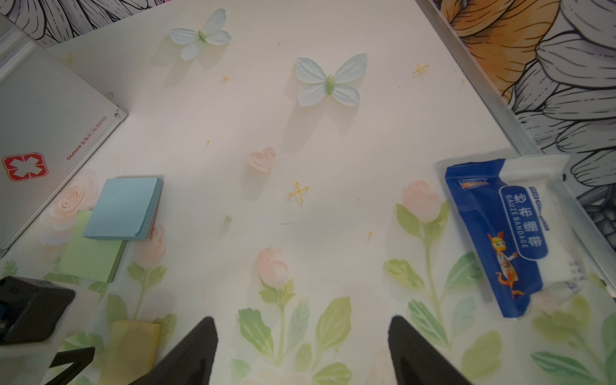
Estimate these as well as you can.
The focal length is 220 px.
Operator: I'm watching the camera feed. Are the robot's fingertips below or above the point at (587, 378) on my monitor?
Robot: Above.
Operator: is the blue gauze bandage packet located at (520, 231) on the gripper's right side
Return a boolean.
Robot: True
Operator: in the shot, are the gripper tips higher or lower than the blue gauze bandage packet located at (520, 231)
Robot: Lower.
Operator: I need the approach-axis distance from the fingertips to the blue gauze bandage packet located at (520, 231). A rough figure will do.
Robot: Approx. 11 cm.
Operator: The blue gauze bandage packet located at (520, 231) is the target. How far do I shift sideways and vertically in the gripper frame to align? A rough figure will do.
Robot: 21 cm to the right, 3 cm down.
